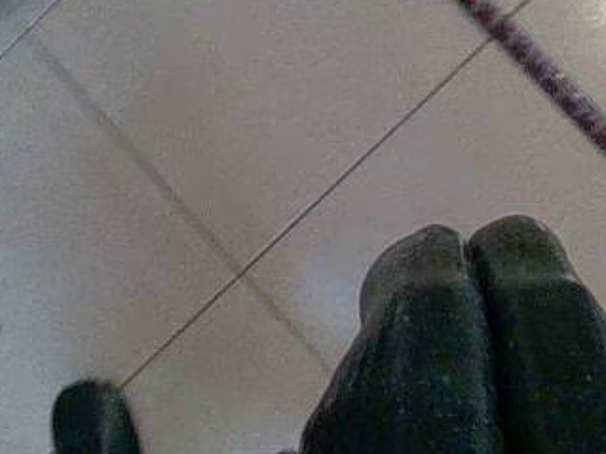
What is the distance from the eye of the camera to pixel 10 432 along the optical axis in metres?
0.717

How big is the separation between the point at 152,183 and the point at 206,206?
0.172 feet

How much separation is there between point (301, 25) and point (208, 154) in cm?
14.0

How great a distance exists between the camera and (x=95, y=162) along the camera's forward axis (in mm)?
705

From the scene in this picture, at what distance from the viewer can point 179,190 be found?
690mm

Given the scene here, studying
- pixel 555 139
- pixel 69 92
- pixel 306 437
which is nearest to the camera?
pixel 306 437

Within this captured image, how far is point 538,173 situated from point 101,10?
41.5 centimetres

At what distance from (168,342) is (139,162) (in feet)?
0.530

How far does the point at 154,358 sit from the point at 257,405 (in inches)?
3.95

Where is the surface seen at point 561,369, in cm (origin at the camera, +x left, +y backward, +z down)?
(-2.2, -6.2, 1.2)

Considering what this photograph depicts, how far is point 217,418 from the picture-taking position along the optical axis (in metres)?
0.683

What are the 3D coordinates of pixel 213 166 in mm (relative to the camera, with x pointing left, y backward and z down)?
(78, -684, -54)

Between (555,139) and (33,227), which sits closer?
(555,139)

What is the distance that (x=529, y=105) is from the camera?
0.633 meters

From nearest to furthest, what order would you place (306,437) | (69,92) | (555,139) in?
(306,437)
(555,139)
(69,92)

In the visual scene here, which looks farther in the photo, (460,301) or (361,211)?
(361,211)

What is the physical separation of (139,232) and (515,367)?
0.653 m

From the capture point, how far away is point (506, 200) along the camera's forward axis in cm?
63.6

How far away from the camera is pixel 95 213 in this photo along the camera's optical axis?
0.705 meters

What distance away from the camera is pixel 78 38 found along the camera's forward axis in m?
0.708

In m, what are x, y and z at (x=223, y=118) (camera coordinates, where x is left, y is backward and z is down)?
(0.070, -0.683, -0.096)

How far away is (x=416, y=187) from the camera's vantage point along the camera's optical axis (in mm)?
650
